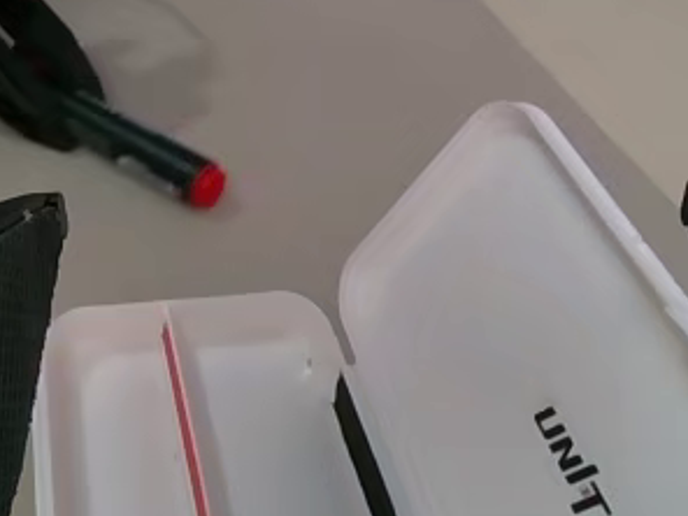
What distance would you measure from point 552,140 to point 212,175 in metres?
0.141

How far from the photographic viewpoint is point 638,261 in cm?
20.1

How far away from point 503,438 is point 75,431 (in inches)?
4.44

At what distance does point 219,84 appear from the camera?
0.389m

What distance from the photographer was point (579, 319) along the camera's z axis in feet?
0.707

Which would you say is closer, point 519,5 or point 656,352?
point 656,352

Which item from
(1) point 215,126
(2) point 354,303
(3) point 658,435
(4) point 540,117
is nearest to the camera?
(3) point 658,435

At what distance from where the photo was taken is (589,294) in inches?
8.42

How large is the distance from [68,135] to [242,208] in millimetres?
72

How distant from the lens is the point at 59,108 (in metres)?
0.340

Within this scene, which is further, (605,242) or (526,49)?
(526,49)

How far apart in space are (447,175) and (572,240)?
47 millimetres

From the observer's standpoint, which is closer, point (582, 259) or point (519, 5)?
point (582, 259)

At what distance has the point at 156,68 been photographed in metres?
0.389

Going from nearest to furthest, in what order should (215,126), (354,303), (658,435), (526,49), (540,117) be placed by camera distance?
(658,435)
(540,117)
(354,303)
(215,126)
(526,49)

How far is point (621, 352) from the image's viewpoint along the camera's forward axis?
0.205 metres

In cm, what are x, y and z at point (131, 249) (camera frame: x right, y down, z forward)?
(-7.2, -0.3, 31.1)

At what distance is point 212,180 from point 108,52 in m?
0.104

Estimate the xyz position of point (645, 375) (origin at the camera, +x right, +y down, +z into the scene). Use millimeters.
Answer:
(64, 24, 200)

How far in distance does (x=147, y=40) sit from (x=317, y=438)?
0.217m

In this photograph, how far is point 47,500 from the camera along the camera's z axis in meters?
0.234

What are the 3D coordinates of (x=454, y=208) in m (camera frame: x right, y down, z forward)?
(0.030, -0.014, 0.252)

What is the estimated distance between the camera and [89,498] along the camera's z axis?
0.241 m
